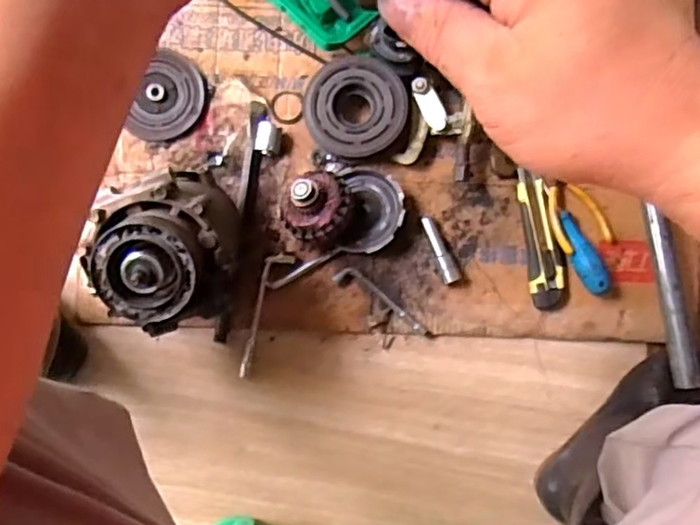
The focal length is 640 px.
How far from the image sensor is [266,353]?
0.708m

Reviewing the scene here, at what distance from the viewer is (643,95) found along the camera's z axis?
183 millimetres

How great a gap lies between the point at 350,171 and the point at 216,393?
290mm

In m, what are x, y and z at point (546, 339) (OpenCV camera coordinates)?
(0.220, 0.086, 0.713)

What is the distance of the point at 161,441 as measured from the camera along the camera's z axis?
0.707 metres

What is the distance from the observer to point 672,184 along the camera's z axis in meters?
0.192

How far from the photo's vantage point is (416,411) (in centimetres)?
71.0

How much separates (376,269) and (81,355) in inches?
13.49

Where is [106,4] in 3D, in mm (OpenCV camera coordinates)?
(-74, -78, 193)

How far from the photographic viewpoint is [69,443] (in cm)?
35.0

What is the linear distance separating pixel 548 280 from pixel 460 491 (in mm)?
251

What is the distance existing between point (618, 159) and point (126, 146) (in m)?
0.644

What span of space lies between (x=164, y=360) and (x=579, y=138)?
60.3 centimetres

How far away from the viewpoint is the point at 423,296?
0.715 metres

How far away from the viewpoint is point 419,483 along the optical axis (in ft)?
2.298

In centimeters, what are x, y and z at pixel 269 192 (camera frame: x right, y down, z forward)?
(-9.2, -8.0, 73.0)

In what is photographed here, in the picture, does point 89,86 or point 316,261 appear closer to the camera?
point 89,86

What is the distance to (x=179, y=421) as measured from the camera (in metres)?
0.711

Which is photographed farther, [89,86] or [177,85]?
[177,85]

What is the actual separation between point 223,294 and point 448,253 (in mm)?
257

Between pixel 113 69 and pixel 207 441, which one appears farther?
pixel 207 441
